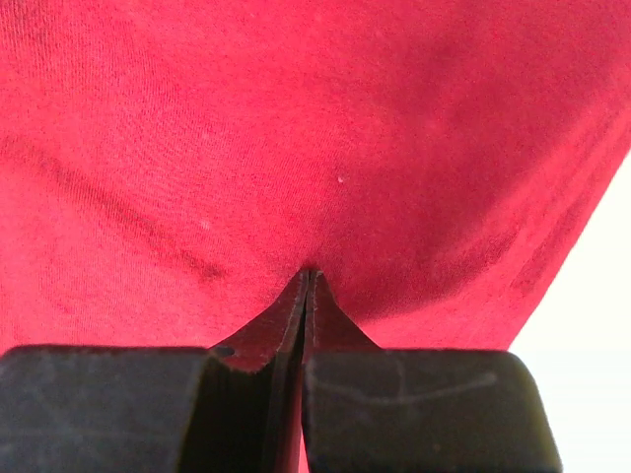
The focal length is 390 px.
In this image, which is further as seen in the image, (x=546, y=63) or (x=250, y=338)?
(x=546, y=63)

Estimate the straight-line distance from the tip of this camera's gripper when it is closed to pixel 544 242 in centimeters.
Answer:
9.3

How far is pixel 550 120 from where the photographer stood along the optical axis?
0.120m

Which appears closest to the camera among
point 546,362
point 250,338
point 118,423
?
point 118,423

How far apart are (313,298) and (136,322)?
79 millimetres

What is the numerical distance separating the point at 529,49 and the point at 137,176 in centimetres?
12.2

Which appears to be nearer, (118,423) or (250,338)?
(118,423)

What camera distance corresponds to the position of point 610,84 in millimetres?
115

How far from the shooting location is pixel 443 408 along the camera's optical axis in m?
0.031

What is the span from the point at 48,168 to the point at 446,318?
15.3 cm

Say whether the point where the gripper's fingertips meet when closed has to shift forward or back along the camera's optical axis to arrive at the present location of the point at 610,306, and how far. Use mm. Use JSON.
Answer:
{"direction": "forward", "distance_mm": 25}

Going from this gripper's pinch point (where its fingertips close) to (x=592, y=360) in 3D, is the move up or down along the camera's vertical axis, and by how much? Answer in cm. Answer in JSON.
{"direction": "down", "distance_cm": 4.6}

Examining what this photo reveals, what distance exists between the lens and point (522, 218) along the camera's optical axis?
0.456ft

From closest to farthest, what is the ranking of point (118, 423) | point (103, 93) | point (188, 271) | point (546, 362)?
point (118, 423)
point (103, 93)
point (188, 271)
point (546, 362)

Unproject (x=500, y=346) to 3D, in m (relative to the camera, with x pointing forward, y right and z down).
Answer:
(0.181, 0.083, 0.053)

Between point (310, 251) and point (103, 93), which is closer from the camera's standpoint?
point (103, 93)

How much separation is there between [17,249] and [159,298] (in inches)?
1.91

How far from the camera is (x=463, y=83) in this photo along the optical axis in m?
0.115

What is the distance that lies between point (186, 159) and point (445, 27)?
0.082 meters

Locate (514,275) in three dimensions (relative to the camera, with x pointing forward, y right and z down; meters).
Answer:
(0.156, 0.077, 0.017)

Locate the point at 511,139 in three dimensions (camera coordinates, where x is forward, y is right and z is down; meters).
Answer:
(0.123, 0.060, -0.031)

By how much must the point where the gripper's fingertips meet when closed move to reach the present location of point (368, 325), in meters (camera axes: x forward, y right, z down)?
(0.008, 0.023, 0.018)

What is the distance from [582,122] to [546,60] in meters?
0.024

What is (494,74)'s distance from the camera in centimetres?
11.4

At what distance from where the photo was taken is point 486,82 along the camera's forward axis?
11.5 cm

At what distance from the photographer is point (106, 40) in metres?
0.099

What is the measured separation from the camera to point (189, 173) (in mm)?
119
